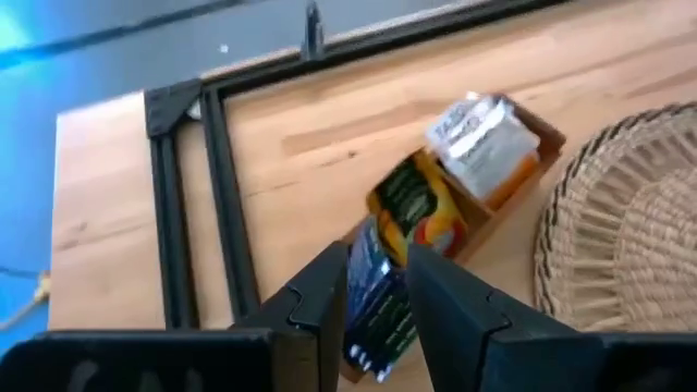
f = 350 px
Could you figure out which of the woven tray near column 625, row 235 and the tea sachets near column 463, row 163 is farther away? The farther one is the woven tray.
gripper aperture needed for the tea sachets near column 463, row 163? Somewhere near 8.3 cm.
Distance of the wooden box near column 512, row 191 from the lens? Around 28.5 cm.
